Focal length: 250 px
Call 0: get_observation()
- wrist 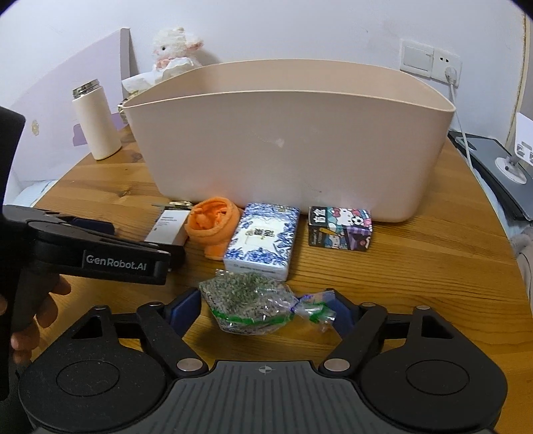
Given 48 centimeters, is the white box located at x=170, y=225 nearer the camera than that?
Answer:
yes
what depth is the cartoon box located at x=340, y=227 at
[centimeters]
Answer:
approximately 18.7 centimeters
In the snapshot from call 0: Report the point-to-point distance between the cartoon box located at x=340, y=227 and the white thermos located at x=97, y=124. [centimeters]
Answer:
approximately 43.7 centimeters
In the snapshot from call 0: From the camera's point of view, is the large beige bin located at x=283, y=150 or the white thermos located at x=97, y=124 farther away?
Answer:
the white thermos
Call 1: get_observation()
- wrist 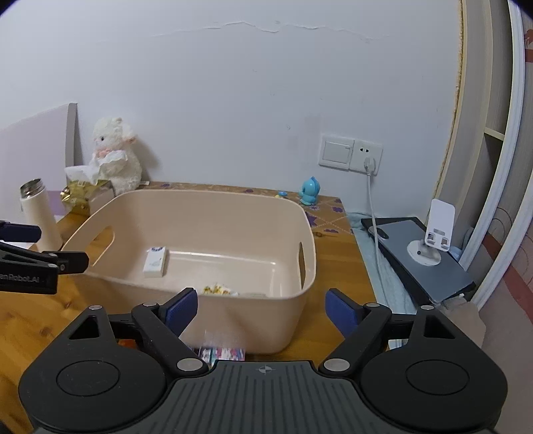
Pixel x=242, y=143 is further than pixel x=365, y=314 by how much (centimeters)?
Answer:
approximately 56.0 centimeters
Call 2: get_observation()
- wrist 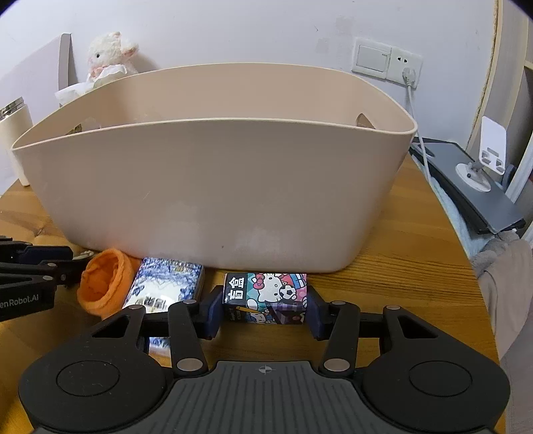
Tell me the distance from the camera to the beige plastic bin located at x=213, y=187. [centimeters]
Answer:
approximately 11.6 centimeters
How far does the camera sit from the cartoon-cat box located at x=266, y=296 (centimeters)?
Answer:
approximately 12.8 centimeters
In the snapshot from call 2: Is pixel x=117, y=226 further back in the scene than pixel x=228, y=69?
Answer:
no
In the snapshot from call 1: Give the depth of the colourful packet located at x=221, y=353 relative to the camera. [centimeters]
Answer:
approximately 24.3 centimeters
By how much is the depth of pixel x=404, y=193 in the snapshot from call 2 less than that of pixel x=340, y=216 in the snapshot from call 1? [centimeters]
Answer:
32.9 centimeters
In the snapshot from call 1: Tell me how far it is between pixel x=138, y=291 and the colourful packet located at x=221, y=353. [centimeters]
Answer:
approximately 11.6 centimeters
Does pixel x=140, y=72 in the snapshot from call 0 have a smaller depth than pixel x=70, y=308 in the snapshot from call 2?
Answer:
no
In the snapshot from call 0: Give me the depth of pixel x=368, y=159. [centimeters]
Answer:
approximately 16.5 centimeters
